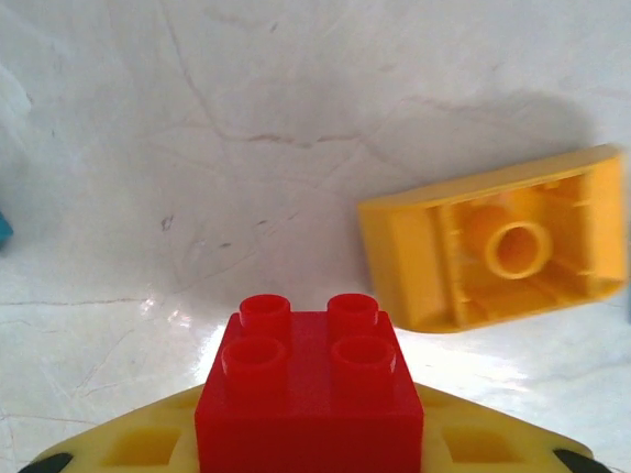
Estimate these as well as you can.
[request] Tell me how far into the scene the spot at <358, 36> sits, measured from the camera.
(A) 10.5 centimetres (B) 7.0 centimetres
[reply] (A) 10.5 centimetres
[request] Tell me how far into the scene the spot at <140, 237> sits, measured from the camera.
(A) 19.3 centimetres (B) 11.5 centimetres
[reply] (B) 11.5 centimetres
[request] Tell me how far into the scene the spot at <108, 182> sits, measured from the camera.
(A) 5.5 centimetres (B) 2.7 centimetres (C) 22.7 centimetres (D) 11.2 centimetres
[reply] (D) 11.2 centimetres
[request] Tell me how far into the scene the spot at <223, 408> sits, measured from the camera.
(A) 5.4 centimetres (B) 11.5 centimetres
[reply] (A) 5.4 centimetres
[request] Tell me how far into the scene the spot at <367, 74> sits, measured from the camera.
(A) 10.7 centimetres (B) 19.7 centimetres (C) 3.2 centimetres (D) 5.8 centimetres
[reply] (A) 10.7 centimetres
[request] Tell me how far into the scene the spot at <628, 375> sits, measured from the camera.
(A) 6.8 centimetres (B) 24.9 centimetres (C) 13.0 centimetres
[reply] (C) 13.0 centimetres
